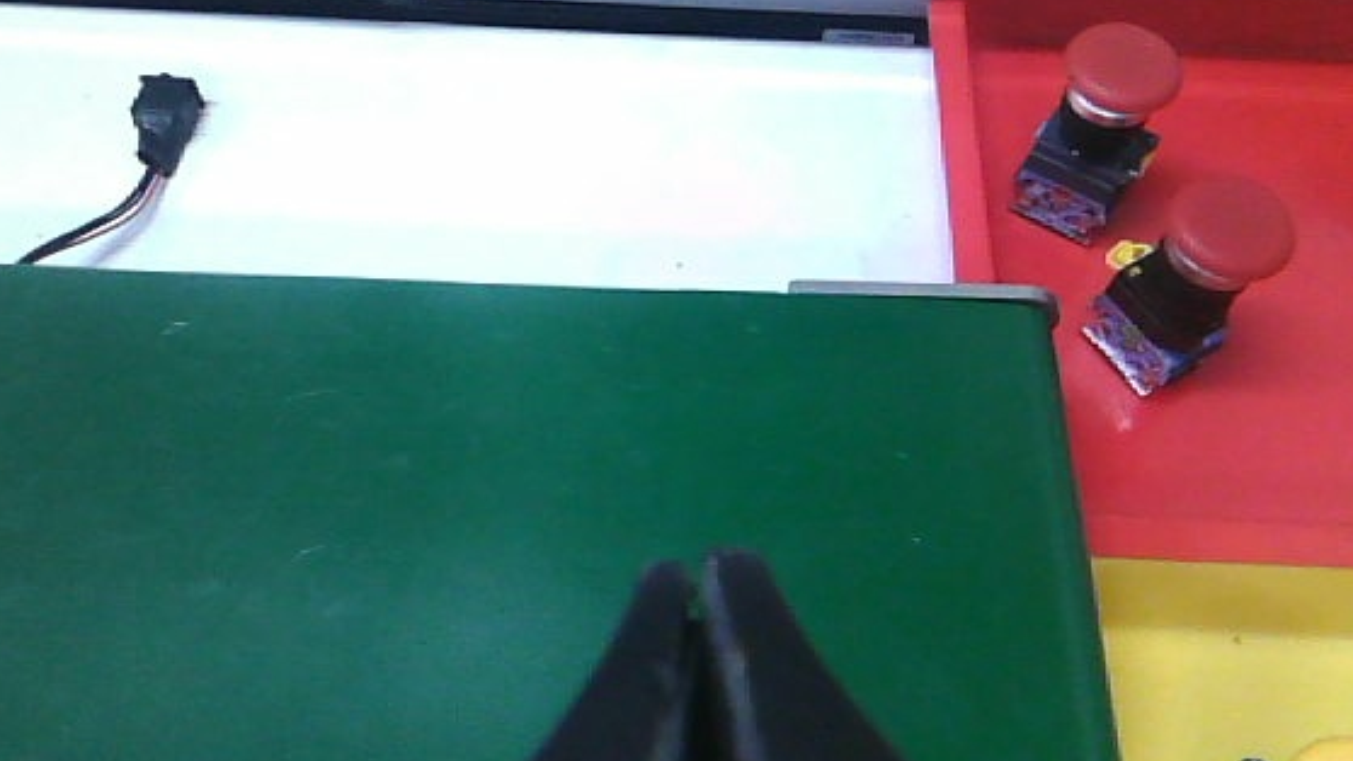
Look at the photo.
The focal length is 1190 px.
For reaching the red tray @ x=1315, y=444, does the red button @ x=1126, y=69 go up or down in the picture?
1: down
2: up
1
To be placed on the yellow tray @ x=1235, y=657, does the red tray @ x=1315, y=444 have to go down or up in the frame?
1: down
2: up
1
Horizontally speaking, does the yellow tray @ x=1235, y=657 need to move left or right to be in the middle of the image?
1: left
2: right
1
